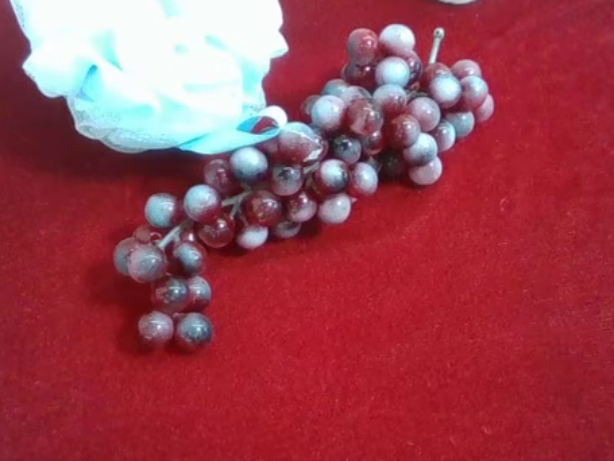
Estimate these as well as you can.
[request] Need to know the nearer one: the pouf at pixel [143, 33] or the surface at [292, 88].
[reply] The pouf at pixel [143, 33]
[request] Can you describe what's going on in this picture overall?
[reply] A bunch of shiny, round, grape-like fruit in dusky red and grayish tones lies across a bright red cloth-like surface. A pale blue-white, ruffled, puffy item sits at the upper left, partly out of view and washed out by bright light. A small part of another pale object peeks in at the top edge.
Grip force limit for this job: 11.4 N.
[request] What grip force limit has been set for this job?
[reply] The grip force limit is 11.4 N.
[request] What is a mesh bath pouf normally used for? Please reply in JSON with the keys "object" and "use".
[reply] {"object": "mesh bath pouf", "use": "lathering soap and scrubbing the body while bathing"}
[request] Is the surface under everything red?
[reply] Yes, the surface is red.
